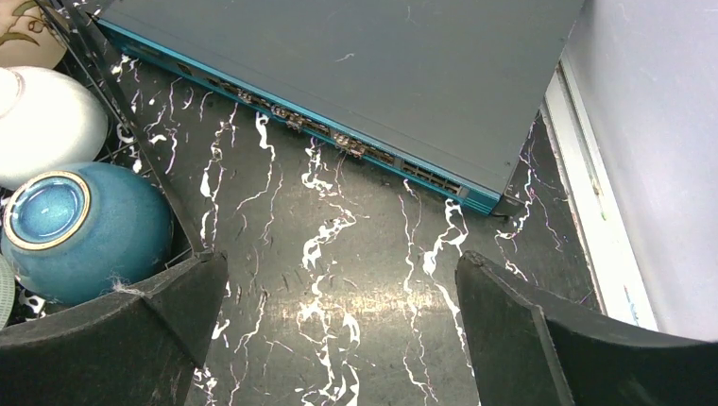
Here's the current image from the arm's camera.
How far is the surface at [87, 1] located from the surface at [505, 20], in centimetres? -> 48.5
Which is closer to the camera if you compare the surface at [200, 37] and the surface at [79, 249]? -> surface at [79, 249]
What's the range from the camera to the surface at [32, 372], in centimetres? -> 6.1
